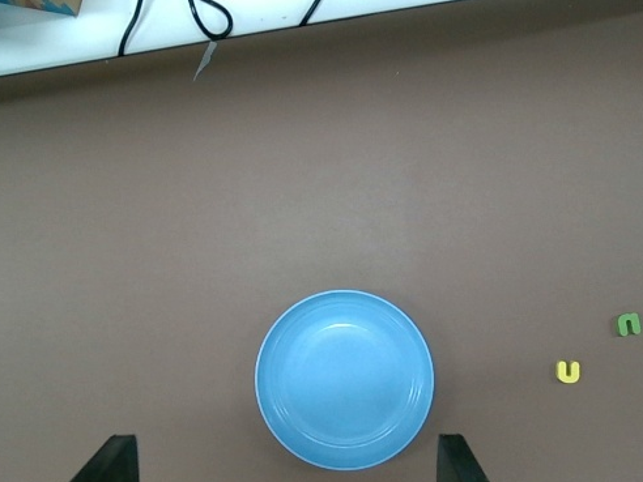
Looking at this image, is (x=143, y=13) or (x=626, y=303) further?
(x=143, y=13)

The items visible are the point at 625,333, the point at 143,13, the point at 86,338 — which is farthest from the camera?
the point at 143,13

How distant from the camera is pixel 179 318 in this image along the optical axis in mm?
598

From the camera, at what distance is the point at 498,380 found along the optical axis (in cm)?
57.0

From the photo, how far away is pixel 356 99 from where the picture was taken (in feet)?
2.01

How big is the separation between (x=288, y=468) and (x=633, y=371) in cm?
40.6

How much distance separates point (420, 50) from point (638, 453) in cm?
52.7

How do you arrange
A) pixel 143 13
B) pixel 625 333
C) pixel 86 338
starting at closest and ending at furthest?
pixel 625 333 → pixel 86 338 → pixel 143 13

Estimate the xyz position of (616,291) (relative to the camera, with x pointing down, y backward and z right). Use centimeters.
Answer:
(5.8, -57.2, 33.6)

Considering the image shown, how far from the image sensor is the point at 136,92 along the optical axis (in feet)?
2.07

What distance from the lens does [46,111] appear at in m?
0.63

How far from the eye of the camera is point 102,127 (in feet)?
2.06

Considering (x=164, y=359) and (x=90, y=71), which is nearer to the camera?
(x=164, y=359)

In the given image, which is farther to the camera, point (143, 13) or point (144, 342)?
point (143, 13)

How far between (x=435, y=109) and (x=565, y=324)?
0.29m

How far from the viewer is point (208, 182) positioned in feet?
2.01

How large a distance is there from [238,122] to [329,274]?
0.22 meters

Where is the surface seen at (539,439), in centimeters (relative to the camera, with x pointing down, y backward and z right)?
(22.4, -56.1, 24.5)

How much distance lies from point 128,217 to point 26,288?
5.99 inches

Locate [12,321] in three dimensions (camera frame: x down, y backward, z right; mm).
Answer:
(99, -609, -376)

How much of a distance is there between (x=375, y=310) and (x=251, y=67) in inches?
13.03

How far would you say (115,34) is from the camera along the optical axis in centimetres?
64.4

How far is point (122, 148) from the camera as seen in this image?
623 mm
